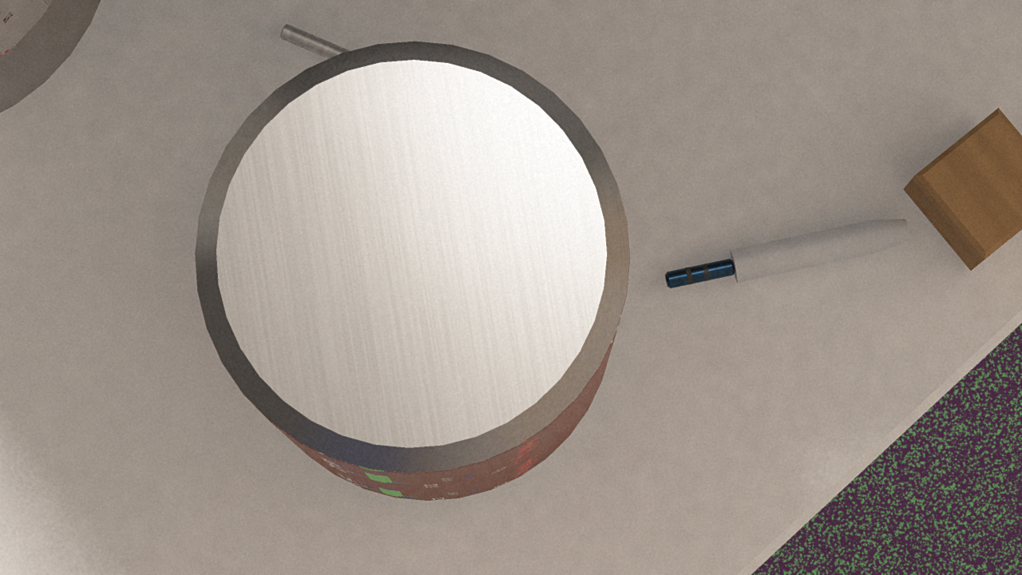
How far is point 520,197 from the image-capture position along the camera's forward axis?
54.2cm

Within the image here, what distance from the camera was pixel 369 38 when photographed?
0.657 meters

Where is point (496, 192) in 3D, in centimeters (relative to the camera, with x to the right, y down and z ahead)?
(-0.2, -1.6, 54.2)

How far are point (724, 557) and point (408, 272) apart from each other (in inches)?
5.24

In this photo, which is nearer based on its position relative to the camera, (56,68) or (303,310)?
(303,310)

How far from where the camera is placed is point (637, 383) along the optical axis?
2.128 ft

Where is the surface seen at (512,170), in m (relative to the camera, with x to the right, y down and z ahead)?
(0.000, -0.020, 0.542)

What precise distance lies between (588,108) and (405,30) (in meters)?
0.041

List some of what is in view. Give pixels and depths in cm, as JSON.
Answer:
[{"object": "can", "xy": [415, 267], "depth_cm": 54.0}]

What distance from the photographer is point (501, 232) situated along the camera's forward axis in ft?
1.775

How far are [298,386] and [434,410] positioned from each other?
23mm

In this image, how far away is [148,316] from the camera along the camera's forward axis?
650 millimetres

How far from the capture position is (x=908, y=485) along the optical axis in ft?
4.963

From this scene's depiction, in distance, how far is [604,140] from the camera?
0.654m

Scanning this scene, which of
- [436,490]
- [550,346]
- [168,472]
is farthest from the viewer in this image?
[168,472]

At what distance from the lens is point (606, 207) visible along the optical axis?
54.3cm

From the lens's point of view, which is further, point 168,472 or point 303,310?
point 168,472
